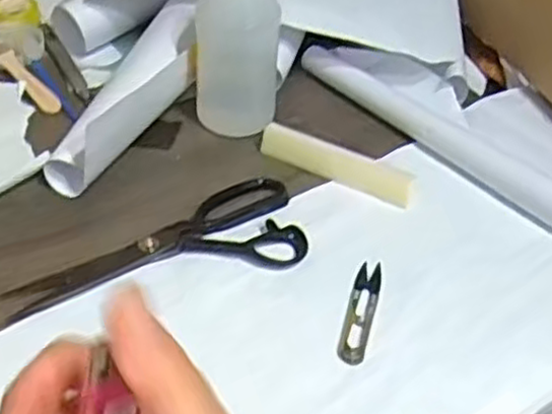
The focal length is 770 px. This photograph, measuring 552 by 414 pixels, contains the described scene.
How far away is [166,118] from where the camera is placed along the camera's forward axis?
29.85 inches

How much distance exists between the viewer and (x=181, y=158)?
730 mm

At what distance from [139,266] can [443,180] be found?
0.29 m

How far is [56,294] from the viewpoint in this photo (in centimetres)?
58.5

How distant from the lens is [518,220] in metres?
0.68

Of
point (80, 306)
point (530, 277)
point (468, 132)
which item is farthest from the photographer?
point (468, 132)

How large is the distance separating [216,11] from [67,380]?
0.47 m

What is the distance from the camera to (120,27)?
2.703 feet

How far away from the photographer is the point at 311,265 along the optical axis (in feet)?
2.07

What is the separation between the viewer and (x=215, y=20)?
0.68 meters

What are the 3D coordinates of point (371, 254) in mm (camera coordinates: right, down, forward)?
(80, 39, 643)

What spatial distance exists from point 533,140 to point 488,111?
5.7cm

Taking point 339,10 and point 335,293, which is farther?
point 339,10

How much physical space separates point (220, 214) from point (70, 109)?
209 mm

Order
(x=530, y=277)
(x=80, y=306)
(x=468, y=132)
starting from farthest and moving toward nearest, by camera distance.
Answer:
(x=468, y=132) → (x=530, y=277) → (x=80, y=306)

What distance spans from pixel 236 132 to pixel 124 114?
0.14 metres

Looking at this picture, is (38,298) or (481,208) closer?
(38,298)

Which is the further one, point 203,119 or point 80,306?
point 203,119

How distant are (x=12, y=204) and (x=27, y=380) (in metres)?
0.43

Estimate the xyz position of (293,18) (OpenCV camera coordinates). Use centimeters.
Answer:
(1.9, -19.8, 81.2)

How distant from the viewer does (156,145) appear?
0.73 meters

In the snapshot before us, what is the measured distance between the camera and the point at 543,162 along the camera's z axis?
0.70 meters

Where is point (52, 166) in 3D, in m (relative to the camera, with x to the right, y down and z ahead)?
(-0.192, -0.034, 0.668)
